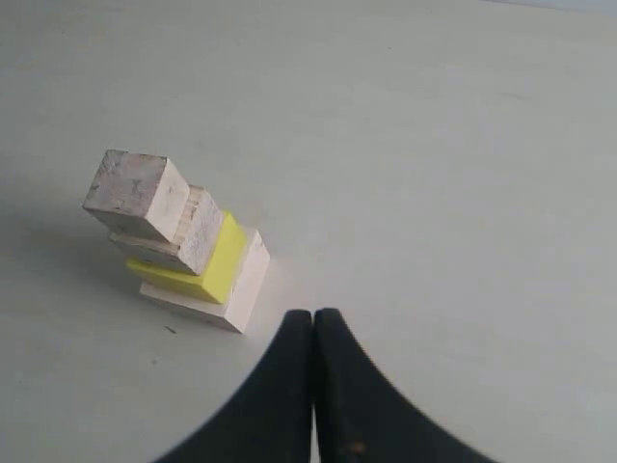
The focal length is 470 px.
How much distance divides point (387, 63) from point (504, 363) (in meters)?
0.36

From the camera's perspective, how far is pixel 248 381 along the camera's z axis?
0.276 ft

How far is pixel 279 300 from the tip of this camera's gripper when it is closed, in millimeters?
353

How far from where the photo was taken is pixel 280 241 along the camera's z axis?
49.3 centimetres

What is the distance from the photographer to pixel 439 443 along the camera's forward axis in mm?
64

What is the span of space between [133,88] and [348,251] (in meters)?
0.34

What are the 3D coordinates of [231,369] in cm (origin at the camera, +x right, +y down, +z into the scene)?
(-7.0, 14.6, 44.6)

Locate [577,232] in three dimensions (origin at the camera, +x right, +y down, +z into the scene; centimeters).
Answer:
(26.6, 1.9, 47.1)

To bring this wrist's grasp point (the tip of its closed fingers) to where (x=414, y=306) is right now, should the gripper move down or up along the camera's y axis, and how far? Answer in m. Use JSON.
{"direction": "down", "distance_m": 0.055}

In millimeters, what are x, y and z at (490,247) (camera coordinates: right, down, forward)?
(181, 34, 472)

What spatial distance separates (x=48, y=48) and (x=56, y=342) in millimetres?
387

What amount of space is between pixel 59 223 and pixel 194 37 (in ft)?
0.94

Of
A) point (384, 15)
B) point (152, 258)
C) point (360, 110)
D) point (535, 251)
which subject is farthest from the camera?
point (384, 15)

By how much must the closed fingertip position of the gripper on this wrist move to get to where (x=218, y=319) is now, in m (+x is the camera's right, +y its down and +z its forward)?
(-0.079, 0.059, 0.295)

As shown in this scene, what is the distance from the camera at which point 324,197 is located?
0.51 meters

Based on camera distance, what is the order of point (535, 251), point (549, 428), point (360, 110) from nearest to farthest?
1. point (549, 428)
2. point (535, 251)
3. point (360, 110)

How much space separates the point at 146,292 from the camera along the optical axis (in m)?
0.41

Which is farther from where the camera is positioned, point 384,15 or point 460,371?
point 384,15

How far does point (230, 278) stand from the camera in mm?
393

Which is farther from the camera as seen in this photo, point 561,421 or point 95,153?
point 95,153

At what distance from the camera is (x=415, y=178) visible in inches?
20.08

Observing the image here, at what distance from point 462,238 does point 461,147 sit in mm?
108

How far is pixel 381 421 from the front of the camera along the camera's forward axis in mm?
71

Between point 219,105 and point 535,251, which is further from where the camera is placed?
point 219,105

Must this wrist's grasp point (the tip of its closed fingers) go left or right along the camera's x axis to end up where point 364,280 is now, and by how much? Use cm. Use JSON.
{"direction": "right", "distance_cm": 5.6}

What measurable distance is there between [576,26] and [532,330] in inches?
14.89

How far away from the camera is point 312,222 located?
0.50 m
